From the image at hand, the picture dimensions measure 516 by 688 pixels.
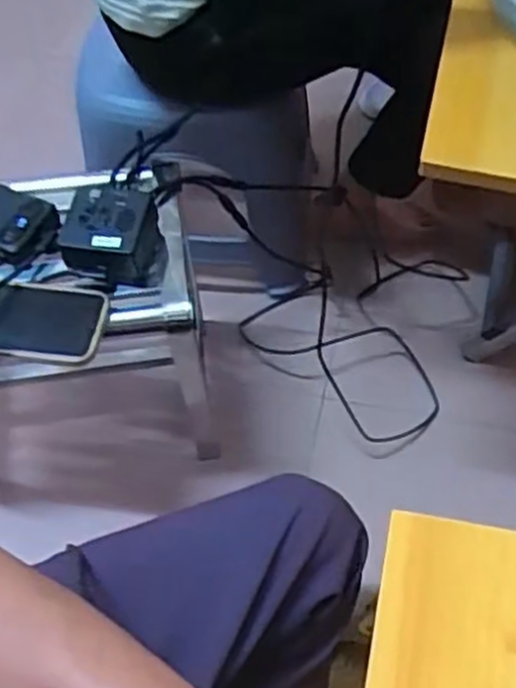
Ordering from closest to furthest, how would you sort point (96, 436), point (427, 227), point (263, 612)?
point (263, 612), point (96, 436), point (427, 227)

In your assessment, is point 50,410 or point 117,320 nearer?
point 117,320

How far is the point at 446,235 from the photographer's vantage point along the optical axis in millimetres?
1131

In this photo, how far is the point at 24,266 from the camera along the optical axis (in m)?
0.765

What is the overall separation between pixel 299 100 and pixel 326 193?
0.169 m

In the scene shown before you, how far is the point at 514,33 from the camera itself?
63.6 cm

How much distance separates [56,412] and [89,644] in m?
0.681

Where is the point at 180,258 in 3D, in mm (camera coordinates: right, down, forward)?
(-106, -117, 1100)

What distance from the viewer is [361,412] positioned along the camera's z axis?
0.991 meters

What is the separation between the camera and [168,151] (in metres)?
0.939

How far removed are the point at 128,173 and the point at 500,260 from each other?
554mm

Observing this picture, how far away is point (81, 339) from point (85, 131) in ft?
1.096

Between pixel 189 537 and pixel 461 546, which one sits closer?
pixel 461 546

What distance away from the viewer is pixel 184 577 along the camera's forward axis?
1.965 ft

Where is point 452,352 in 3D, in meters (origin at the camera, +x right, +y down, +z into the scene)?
(0.268, 0.012, 1.043)

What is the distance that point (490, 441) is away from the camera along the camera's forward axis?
0.977 metres

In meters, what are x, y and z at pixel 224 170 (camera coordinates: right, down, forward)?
(-0.037, -0.205, 0.947)

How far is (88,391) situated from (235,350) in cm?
19.8

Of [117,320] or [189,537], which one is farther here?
[117,320]

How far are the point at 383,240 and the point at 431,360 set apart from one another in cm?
23.0

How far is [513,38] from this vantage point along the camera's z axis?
25.32 inches

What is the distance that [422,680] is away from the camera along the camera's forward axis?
38.6 cm

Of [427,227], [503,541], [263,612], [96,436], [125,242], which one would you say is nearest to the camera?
[503,541]
